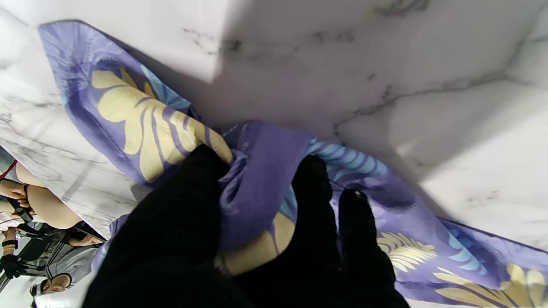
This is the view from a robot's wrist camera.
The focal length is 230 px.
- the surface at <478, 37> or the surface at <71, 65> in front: the surface at <478, 37>
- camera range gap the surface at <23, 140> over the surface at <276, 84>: 114mm
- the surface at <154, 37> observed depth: 92mm
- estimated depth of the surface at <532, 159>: 94mm
